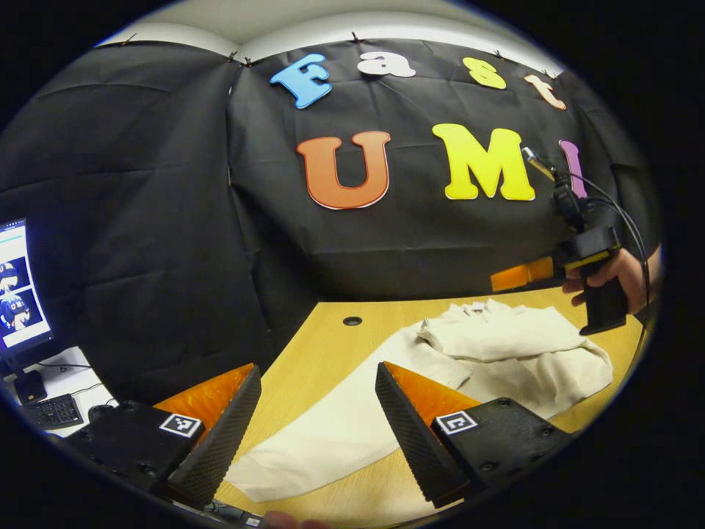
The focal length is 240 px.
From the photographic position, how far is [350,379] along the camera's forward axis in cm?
35.4

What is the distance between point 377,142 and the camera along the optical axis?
65.9 centimetres

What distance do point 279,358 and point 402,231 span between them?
0.533 meters

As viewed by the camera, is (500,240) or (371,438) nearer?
(371,438)

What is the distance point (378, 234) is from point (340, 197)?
18.1 cm

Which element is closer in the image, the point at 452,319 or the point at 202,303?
the point at 452,319

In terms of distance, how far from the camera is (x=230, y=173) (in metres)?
0.697

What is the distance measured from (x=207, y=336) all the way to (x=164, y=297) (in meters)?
0.206

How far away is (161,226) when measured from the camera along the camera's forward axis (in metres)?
0.498

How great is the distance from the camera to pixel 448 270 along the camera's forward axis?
721mm

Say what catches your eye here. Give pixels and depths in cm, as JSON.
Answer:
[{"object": "wooden desk", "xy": [323, 330], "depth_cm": 55.2}]

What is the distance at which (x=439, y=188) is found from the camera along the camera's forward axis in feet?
2.163

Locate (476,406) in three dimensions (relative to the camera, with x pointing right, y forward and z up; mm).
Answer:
(54, 70, -65)

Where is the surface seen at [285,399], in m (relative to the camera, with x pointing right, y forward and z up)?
(-0.100, 0.308, -0.247)

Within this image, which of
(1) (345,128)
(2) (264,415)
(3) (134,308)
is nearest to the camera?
(2) (264,415)

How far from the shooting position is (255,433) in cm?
22.5

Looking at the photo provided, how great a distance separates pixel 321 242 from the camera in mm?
754

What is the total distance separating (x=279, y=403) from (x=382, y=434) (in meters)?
0.170
